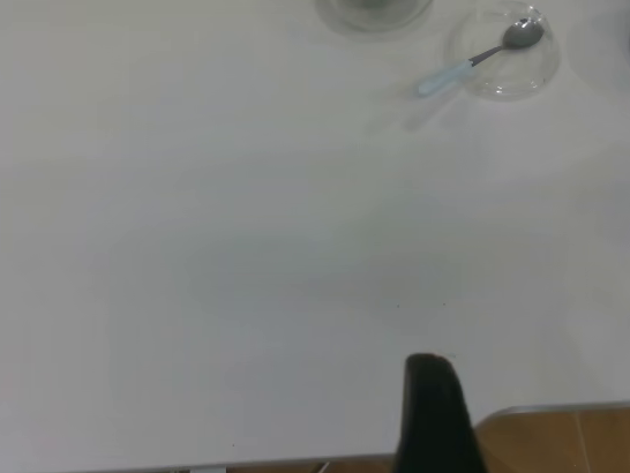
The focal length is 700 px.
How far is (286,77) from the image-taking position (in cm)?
57.3

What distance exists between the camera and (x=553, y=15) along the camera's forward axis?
593mm

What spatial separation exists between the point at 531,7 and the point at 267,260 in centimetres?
31.4

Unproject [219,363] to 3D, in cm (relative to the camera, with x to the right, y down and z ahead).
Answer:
(-6.3, 8.5, 46.9)

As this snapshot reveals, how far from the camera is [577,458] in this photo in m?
1.27

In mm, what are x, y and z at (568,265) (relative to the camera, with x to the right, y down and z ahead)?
(176, 21, 494)

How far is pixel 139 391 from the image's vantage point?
0.46 m

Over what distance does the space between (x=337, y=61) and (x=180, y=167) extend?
15.6 cm

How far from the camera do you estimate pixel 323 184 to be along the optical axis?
52.9cm

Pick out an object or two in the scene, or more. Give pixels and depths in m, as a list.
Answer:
- wooden floor [585, 455]: 1.268 m
- spoon [475, 60]: 0.571 m

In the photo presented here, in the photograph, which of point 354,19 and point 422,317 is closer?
point 422,317

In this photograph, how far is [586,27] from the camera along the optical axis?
1.925ft

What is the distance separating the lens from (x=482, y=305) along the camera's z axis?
1.586 feet

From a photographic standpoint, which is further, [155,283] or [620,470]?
[620,470]

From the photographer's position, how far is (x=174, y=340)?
47.7 cm

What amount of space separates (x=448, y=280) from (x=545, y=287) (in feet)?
0.21

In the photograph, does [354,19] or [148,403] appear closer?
[148,403]

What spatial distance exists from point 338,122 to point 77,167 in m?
0.20
